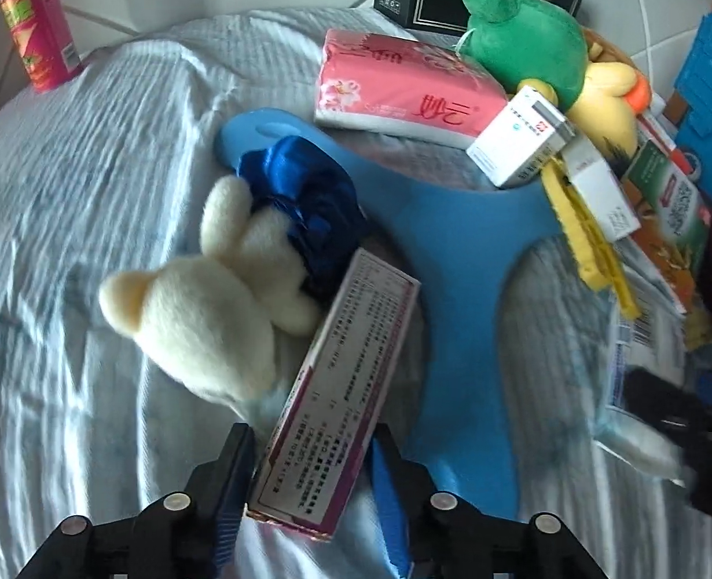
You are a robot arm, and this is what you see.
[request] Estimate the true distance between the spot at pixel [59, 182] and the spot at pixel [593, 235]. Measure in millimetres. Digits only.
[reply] 312
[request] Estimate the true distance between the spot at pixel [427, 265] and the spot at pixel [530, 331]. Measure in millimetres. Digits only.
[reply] 60
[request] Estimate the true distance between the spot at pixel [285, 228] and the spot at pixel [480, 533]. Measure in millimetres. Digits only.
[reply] 107
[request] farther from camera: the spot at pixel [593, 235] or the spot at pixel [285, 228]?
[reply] spot at pixel [593, 235]
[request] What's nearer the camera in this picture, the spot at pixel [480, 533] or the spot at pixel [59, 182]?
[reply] spot at pixel [480, 533]
